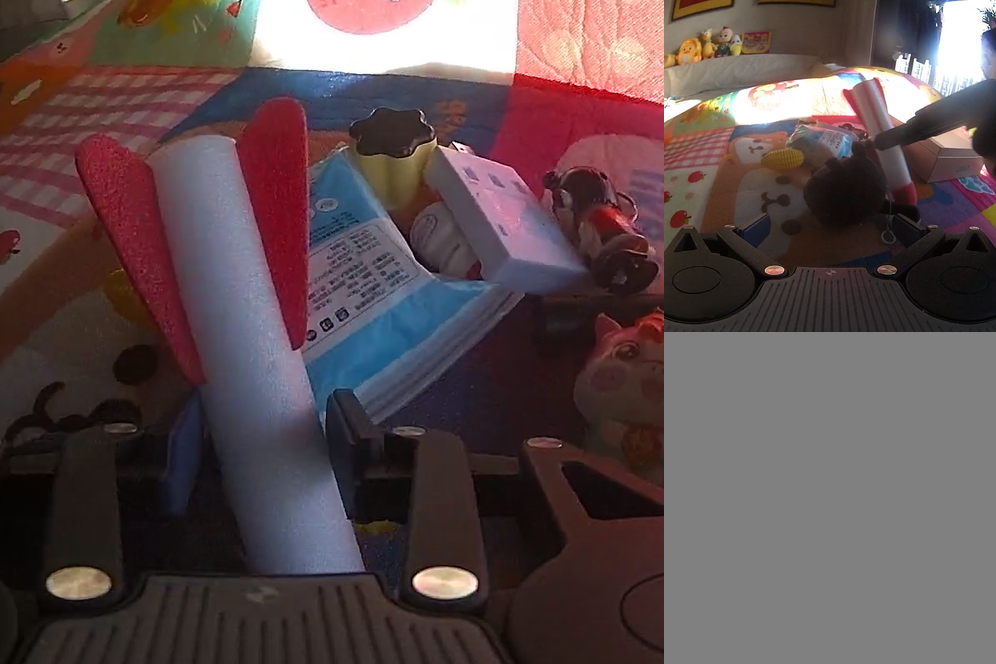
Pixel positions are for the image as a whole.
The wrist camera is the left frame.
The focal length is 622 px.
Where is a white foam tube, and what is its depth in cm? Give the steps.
Pixel: (254, 350)
Opposite edges: (204, 376), (292, 350)
Span in pixels = √((292 - 204)² + (376 - 350)²) = 92 px
True span ≈ 1.9 cm
Distance from the camera = focal length × true span / span in pixels = 622 × 1.9 / 92 = 12.8 cm
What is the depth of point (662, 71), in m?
0.284
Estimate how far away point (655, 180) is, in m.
0.261
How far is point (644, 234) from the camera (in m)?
0.241
